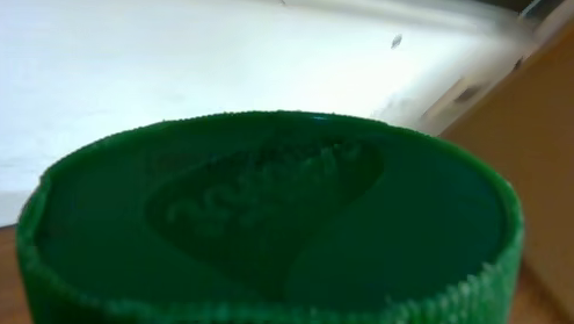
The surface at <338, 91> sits 0.61 m from the camera.
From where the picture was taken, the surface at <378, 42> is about 0.55 m away.
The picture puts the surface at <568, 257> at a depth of 0.92 m.
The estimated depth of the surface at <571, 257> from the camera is 0.92 m.
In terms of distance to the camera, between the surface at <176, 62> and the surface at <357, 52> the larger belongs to the surface at <357, 52>.
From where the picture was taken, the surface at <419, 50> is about 0.63 m away.
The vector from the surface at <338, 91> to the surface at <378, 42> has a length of 0.10 m.
